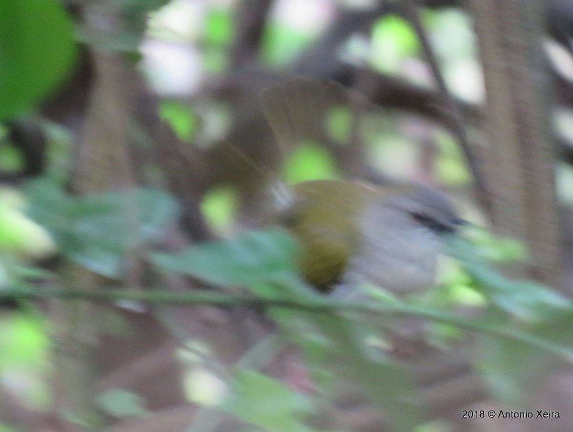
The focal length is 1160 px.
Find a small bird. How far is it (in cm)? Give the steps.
Pixel: (355, 212)
Edges: (261, 97), (421, 289)
Span in pixels = sqrt((421 - 261)^2 + (289 - 97)^2) = 250 px
True span ≈ 9.5 cm
Depth = focal length * true span / span in pixels = 1160 * 9.5 / 250 = 44.1 cm
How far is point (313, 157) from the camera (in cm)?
46.1
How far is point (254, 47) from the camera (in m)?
0.51
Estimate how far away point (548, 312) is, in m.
0.25
